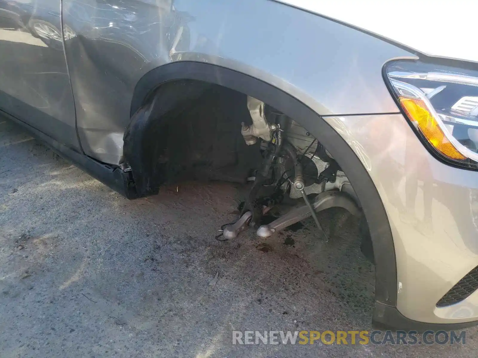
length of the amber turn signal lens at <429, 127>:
176 mm
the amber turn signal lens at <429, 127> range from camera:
1150 mm
